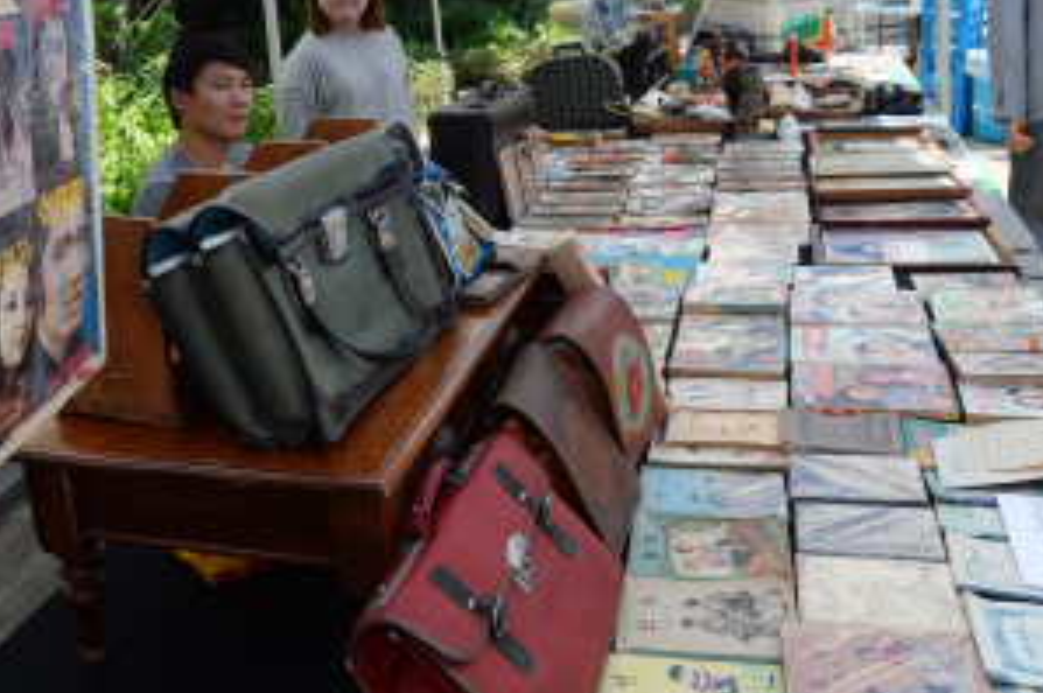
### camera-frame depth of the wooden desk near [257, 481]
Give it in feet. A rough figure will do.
4

